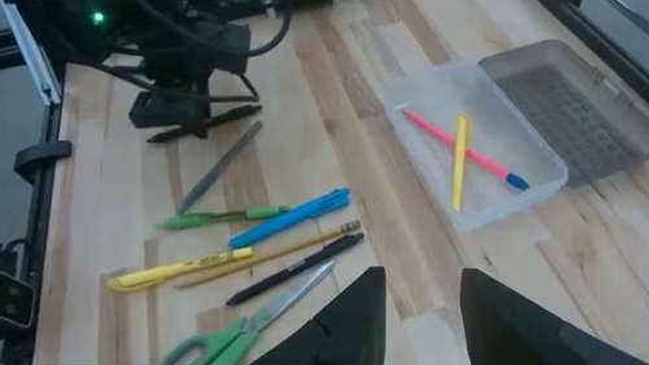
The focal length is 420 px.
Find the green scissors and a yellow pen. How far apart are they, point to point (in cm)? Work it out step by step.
Green scissors: pixel (226, 346), depth ~ 36.7 cm
Yellow pen: pixel (141, 280), depth ~ 40.2 cm
Difference across the image ~ 10.9 cm
Depth difference = 40.2 - 36.7 = 3.5 cm
Total distance = sqrt(difference across the image**2 + depth difference**2) = sqrt(10.9**2 + 3.5**2) = 11.4 cm
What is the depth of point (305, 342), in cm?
6.6
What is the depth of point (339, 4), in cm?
68.6
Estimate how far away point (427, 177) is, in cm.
47.3
